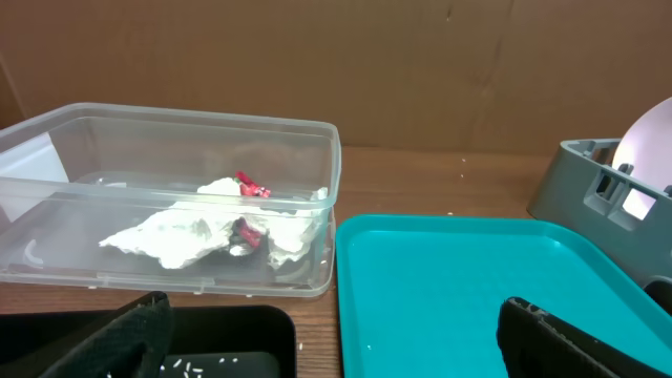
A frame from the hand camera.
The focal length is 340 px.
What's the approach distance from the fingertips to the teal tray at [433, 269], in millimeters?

About 210 mm.

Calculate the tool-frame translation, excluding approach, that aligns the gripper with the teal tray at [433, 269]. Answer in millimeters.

Right: 100 mm, down: 157 mm.

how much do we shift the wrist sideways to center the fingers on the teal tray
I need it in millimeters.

Right: 100 mm.

